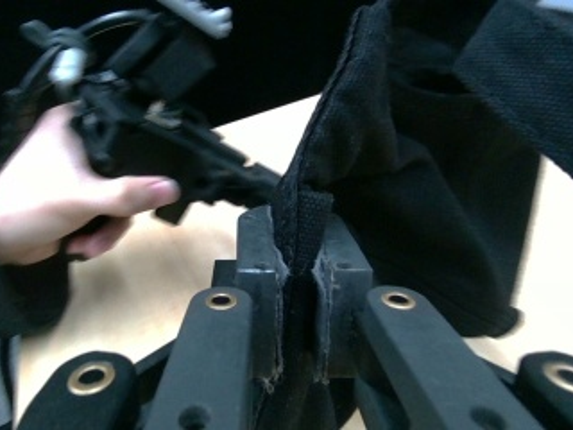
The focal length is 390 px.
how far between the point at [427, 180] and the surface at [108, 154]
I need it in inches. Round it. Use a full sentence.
The distance separating the point at [427, 180] and the surface at [108, 154] is roughly 5 in.
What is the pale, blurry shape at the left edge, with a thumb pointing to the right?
It is a person's hand, holding a dark mechanical device.
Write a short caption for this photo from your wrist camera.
Gripper holding dark cloth over a table
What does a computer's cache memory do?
It keeps recently or often used data close at hand so that the computer can get to it faster.
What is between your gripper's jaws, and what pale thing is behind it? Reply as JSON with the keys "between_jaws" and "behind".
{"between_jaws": "black fabric", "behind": "light-coloured tabletop"}
